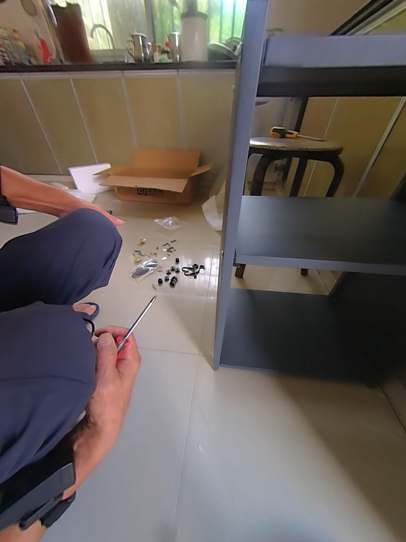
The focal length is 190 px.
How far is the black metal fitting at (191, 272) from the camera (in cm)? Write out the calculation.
Opposite edges: (182, 267), (203, 270)
Physical span ≈ 9.1 cm
Span in pixels = √((203 − 182)² + (270 − 267)²) = 21 px
Depth = focal length × physical span ÷ span in pixels = 190 × 9.1 ÷ 21 = 82.3 cm
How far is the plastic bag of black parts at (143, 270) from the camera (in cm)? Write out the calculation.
Opposite edges: (130, 277), (158, 261)
Physical span ≈ 13.8 cm
Span in pixels = √((158 − 130)² + (277 − 261)²) = 32 px
Depth = focal length × physical span ÷ span in pixels = 190 × 13.8 ÷ 32 = 81.9 cm
